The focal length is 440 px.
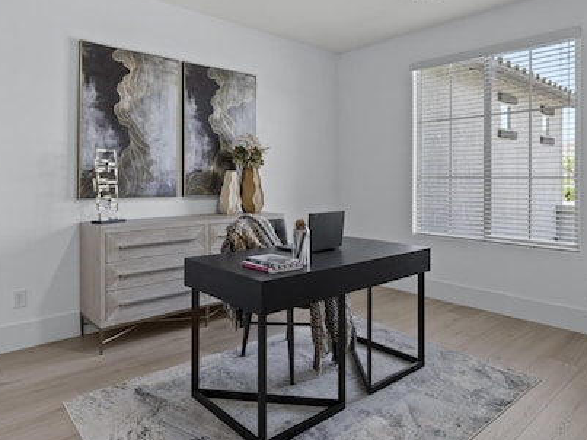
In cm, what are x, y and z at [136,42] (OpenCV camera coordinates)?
(-128, -143, 340)

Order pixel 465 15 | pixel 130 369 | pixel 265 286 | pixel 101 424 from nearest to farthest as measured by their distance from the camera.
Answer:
pixel 265 286, pixel 101 424, pixel 130 369, pixel 465 15

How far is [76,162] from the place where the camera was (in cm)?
319

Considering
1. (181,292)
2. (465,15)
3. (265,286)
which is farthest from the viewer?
(465,15)

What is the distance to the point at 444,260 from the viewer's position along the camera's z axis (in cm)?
431

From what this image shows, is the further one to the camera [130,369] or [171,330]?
[171,330]

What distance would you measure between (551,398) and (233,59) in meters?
3.55

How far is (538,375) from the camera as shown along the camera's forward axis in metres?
2.75

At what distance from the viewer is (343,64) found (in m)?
5.09

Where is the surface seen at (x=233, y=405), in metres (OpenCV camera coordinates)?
(-0.31, 0.95, 2.32)

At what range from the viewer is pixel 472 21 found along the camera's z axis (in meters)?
3.93

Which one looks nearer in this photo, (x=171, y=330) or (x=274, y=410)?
(x=274, y=410)

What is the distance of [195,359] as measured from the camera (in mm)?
2391

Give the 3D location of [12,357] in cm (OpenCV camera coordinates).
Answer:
(-185, 90, 290)

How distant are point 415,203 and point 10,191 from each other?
11.8 ft

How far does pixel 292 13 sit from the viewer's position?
12.6 feet

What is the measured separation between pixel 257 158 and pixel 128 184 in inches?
45.9

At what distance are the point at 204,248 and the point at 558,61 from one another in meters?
3.20

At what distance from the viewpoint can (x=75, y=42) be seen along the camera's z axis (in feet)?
10.2

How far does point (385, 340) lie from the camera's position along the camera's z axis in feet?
10.7

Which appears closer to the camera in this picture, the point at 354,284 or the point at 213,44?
the point at 354,284

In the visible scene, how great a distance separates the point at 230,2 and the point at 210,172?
1474mm

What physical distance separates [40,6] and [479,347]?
390 centimetres
